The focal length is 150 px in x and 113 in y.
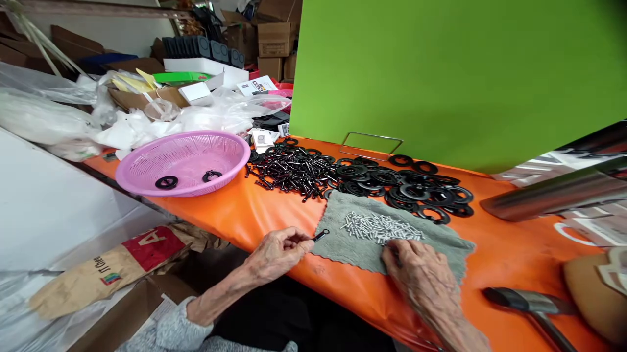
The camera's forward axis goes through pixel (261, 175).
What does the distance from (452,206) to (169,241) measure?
0.891 metres

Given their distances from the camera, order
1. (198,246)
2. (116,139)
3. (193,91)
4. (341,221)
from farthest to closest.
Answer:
1. (198,246)
2. (116,139)
3. (193,91)
4. (341,221)

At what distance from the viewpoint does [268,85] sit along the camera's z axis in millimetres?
834

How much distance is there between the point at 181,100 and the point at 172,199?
547 millimetres

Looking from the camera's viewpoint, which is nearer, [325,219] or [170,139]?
[325,219]

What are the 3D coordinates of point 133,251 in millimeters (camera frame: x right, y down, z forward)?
(-460, 362, 550)

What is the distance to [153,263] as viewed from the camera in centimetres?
55.1

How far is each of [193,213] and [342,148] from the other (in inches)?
21.58

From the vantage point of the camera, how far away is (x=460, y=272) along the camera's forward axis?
0.254 metres

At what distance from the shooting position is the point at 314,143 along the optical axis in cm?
57.2

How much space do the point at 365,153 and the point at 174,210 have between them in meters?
0.628

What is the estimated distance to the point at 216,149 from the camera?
54.7 centimetres

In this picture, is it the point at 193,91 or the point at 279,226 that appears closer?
the point at 279,226

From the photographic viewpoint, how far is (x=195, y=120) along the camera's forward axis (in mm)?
552

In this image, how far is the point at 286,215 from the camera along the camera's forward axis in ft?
1.153

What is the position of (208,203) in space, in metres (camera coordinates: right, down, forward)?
(-0.137, 0.093, 0.395)

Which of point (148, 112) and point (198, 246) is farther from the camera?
point (198, 246)

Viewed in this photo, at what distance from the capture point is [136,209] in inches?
26.76

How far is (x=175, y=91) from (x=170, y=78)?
114mm

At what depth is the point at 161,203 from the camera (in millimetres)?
418

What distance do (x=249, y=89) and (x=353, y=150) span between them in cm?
66.6

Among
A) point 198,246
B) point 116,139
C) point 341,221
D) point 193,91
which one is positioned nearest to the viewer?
point 341,221

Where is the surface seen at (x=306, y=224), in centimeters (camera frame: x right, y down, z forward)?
(9.8, 14.0, 33.1)
